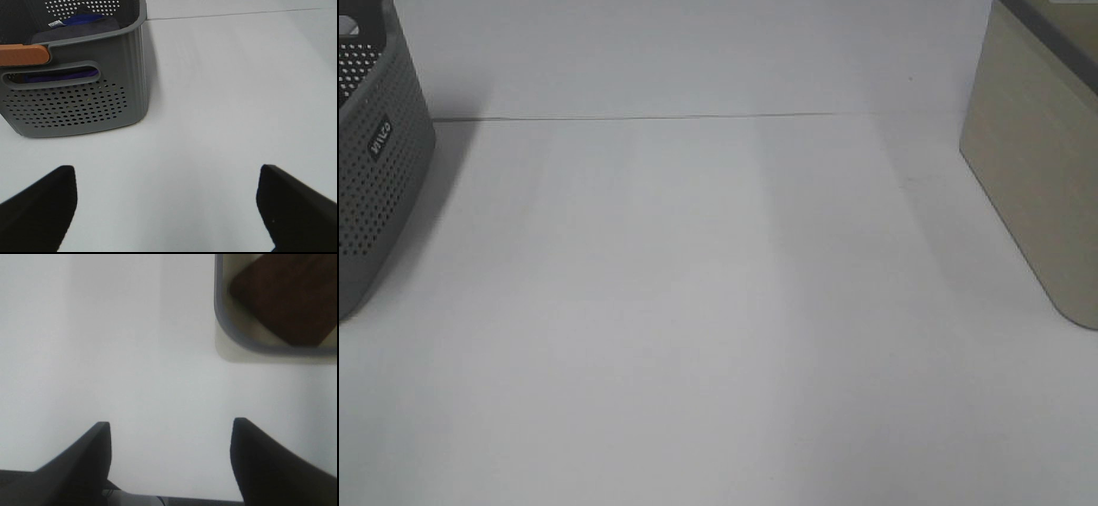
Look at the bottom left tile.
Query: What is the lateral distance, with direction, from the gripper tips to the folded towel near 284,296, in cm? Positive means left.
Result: -17.9
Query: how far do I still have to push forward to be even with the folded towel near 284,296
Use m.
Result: 0.305
